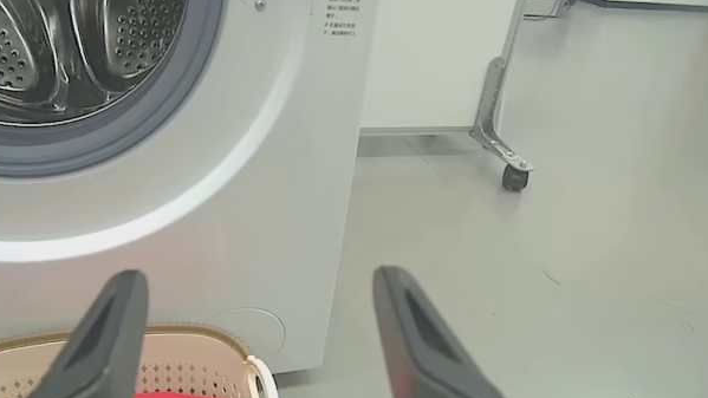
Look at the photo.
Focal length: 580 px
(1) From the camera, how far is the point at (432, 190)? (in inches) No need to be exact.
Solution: approx. 52 inches
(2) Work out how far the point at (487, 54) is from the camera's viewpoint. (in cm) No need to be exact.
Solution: approx. 132 centimetres
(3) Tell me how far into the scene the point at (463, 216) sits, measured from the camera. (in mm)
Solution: approx. 1234 millimetres
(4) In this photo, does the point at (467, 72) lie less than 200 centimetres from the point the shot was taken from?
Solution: yep
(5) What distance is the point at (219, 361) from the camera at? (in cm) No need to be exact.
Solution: approx. 54 centimetres
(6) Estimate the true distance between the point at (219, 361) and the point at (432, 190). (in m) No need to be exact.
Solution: approx. 0.84 metres
